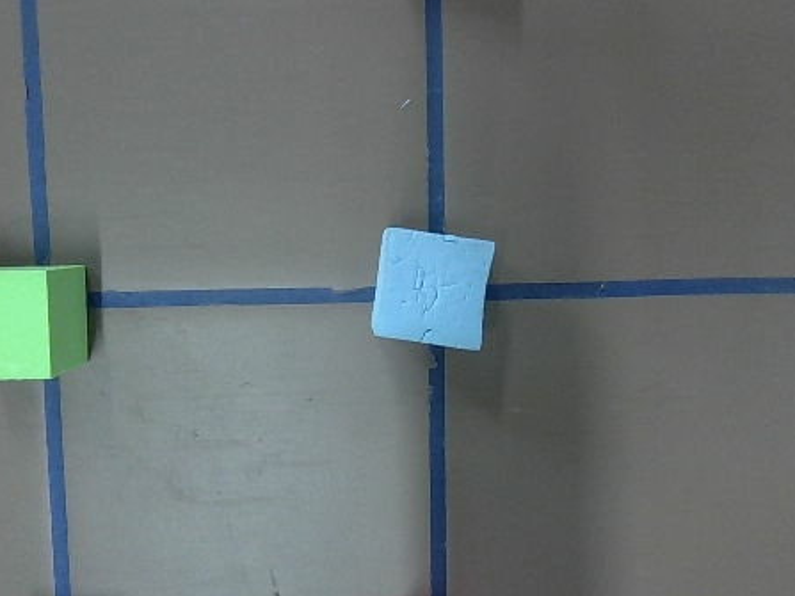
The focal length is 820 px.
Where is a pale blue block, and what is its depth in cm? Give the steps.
Location: (433, 274)
Edges: (425, 342), (439, 234)
Apparent span = √((439 - 425)² + (342 - 234)²) = 109 px
True span ≈ 5.9 cm
Depth = focal length × true span / apparent span = 820 × 5.9 / 109 = 44.4 cm
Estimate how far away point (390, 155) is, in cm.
49.6
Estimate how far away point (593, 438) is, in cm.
51.2
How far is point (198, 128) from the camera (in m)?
0.496
